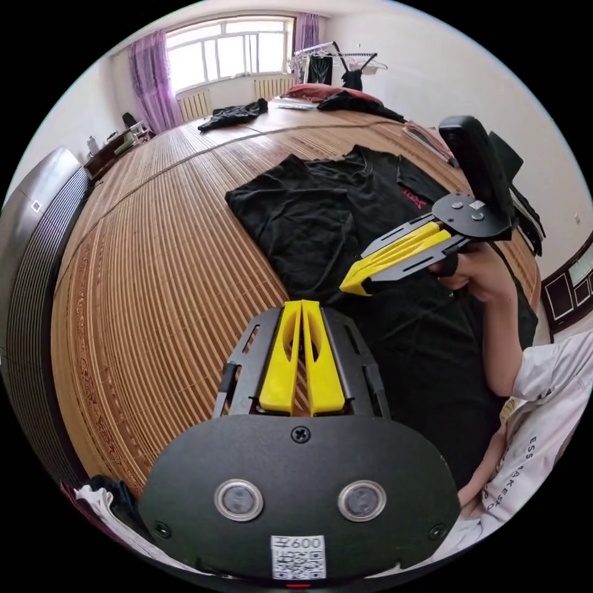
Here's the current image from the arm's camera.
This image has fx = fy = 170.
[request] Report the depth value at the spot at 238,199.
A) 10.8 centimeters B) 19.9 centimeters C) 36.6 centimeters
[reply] C
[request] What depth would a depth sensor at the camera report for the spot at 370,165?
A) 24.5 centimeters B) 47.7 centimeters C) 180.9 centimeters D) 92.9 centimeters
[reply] B
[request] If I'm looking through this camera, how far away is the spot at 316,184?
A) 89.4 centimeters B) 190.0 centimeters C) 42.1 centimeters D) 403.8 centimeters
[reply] C
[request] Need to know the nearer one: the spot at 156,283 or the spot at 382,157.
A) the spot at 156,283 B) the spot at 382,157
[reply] A
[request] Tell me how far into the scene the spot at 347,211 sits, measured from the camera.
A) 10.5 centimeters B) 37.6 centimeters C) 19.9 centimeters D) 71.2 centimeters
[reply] B
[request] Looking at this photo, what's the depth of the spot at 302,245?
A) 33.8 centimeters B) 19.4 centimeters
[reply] A
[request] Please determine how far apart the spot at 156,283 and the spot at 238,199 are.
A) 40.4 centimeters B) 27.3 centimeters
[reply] B
